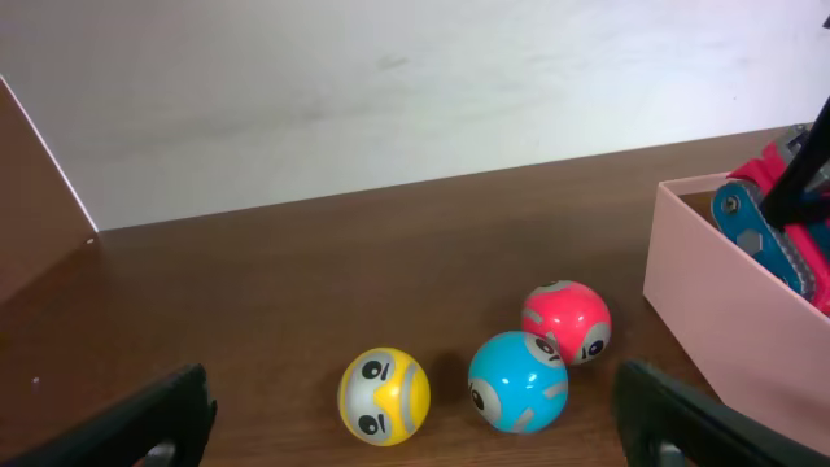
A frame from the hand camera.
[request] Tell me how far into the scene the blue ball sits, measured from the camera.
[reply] 23.3 cm
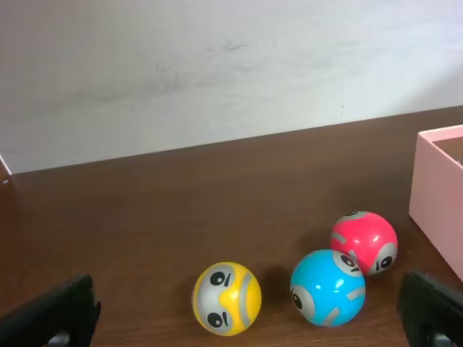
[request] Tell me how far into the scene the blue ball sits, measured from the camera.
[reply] 23.3 cm
